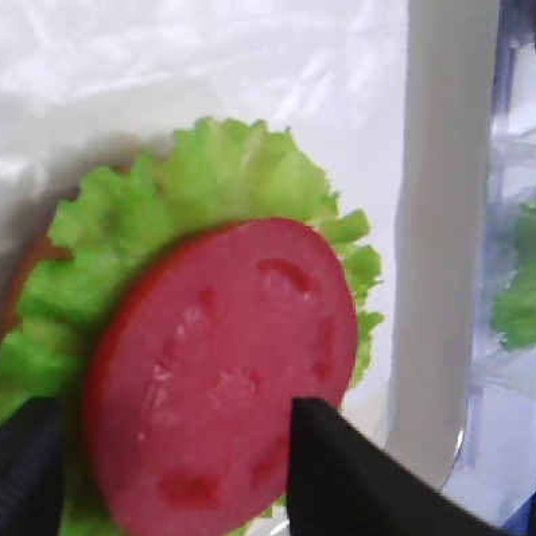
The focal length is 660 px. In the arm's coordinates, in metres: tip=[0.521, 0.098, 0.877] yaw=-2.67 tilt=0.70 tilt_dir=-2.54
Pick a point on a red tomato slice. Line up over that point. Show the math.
Red tomato slice: pixel (214, 379)
Spot straight below the gripper: (118, 407)
Gap right in the picture ~ 0.026 m
Gap up in the picture ~ -0.001 m
Picture right, in the arm's axes = (cos(yaw), sin(yaw)) = (cos(-2.67), sin(-2.67)) = (-0.891, -0.454)
Picture up, in the arm's axes = (-sin(yaw), cos(yaw)) = (0.454, -0.891)
Move = gap right * picture right + gap up * picture up = 0.026 * (-0.891, -0.454) + (-0.001) * (0.454, -0.891) = (-0.024, -0.011) m
Goal = tip + move = (0.521, 0.098) + (-0.024, -0.011) = (0.497, 0.087) m
Distance to move = sqrt((-0.024)**2 + (-0.011)**2) = 0.026 m
Lined up already (within 0.02 m)? 0.026 >= 0.02, so no
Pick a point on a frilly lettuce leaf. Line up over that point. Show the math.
Frilly lettuce leaf: pixel (108, 229)
Spot straight below the gripper: (118, 407)
Gap right in the picture ~ 0.004 m
Gap up in the picture ~ 0.035 m
Picture right, in the arm's axes = (cos(yaw), sin(yaw)) = (cos(-2.67), sin(-2.67)) = (-0.891, -0.454)
Picture up, in the arm's axes = (-sin(yaw), cos(yaw)) = (0.454, -0.891)
Move = gap right * picture right + gap up * picture up = 0.004 * (-0.891, -0.454) + 0.035 * (0.454, -0.891) = (0.012, -0.033) m
Goal = tip + move = (0.521, 0.098) + (0.012, -0.033) = (0.533, 0.065) m
Distance to move = sqrt(0.012**2 + (-0.033)**2) = 0.035 m
Lined up already (within 0.02 m)? 0.035 >= 0.02, so no
